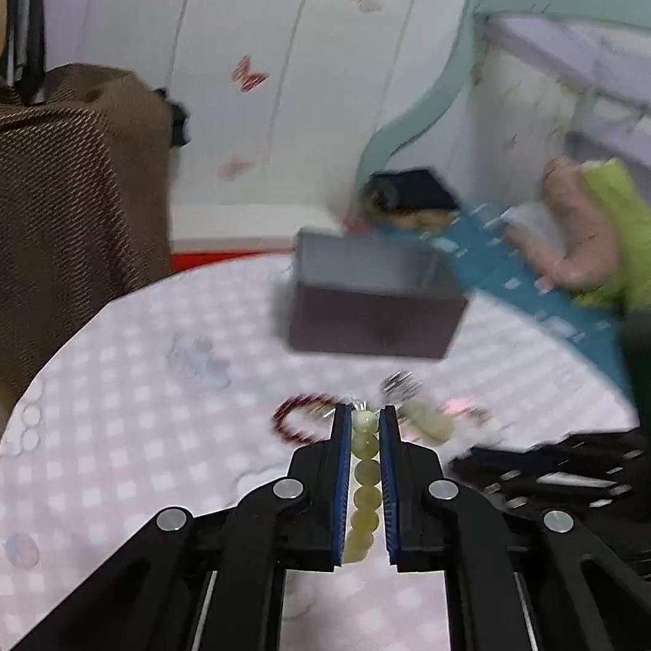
Looking through the camera, the grey box is about 27.6 centimeters away.
In reality, the grey box is 13.6 centimeters wide.
